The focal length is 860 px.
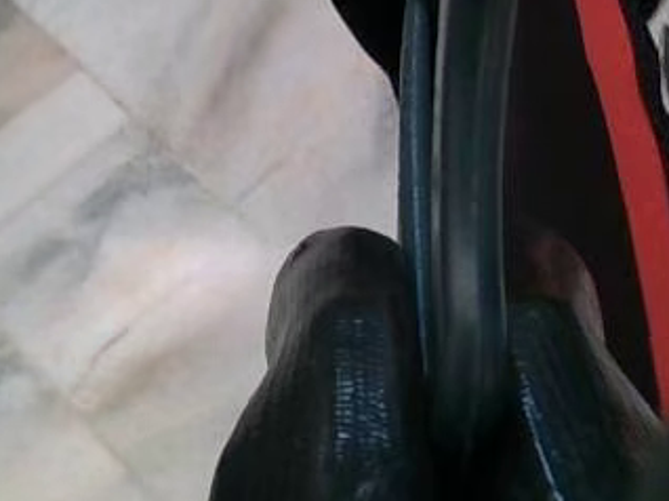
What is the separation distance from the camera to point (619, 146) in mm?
157

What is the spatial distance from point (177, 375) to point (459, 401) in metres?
0.87

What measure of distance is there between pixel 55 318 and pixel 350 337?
95.9cm

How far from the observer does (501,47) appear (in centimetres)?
6.7

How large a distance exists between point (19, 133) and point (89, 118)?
9.5 cm

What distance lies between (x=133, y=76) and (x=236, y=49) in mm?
135

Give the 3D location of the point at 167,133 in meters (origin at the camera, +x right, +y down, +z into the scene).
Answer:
(-0.198, -0.139, 0.995)

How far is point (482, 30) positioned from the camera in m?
0.07

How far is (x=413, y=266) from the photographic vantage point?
7.7cm

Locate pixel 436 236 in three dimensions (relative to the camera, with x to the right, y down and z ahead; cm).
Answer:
(0.9, -0.1, 7.2)

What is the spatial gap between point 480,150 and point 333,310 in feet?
0.06

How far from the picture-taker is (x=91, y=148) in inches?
40.05

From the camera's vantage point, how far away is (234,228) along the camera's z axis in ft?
3.09

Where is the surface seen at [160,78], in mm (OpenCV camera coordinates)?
(-212, -209, 1018)

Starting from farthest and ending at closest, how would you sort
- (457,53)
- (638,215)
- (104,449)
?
1. (104,449)
2. (638,215)
3. (457,53)

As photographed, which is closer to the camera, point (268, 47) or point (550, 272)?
point (550, 272)

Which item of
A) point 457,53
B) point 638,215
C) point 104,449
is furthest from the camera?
point 104,449

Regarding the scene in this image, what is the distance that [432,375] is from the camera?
0.07 meters

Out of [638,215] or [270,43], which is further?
[270,43]

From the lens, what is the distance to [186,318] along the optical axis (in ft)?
3.05

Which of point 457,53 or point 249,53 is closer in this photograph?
point 457,53

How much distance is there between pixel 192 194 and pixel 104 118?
6.39 inches

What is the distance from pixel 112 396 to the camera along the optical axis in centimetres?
93.0
